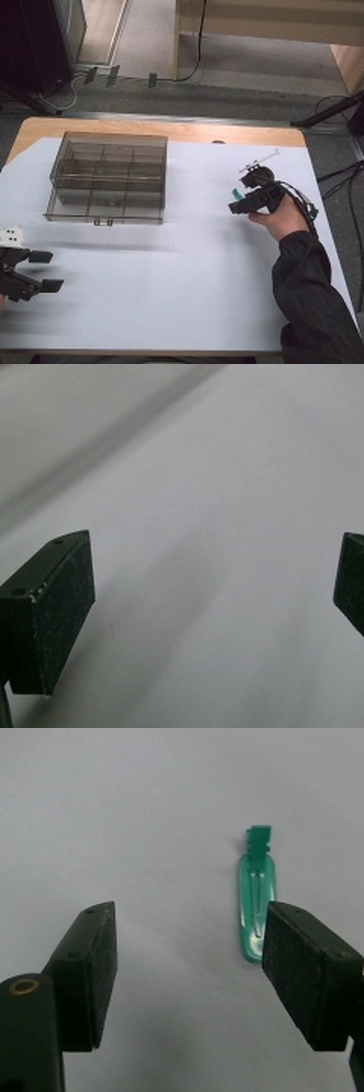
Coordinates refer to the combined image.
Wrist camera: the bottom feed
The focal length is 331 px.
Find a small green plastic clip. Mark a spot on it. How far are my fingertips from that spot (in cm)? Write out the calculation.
Where the fingertips would meet: pixel (190, 928), depth ≈ 11.2 cm
Small green plastic clip: pixel (257, 899), depth ≈ 13.3 cm
Ahead = object depth - fingertip depth = 13.3 - 11.2 = 2.1 cm
Right of the fingertips ≈ 2.8 cm
Down from the fingertips ≈ -1.0 cm
Total distance = sqrt(ahead^2 + right^2 + down^2) = sqrt(2.1^2 + 2.8^2 + (-1.0)^2) = 3.6 cm
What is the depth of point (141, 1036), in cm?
12.8
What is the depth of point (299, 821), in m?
0.140
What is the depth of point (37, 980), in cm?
6.8
